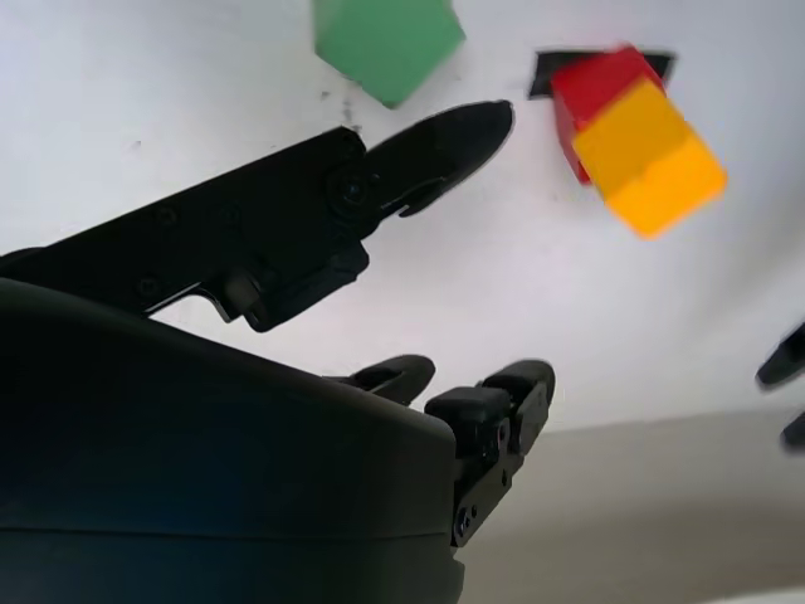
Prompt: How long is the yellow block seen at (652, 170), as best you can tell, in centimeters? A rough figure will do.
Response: It measures roughly 7 centimetres.

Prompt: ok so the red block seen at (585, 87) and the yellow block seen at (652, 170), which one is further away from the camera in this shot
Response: The red block lies farther out.

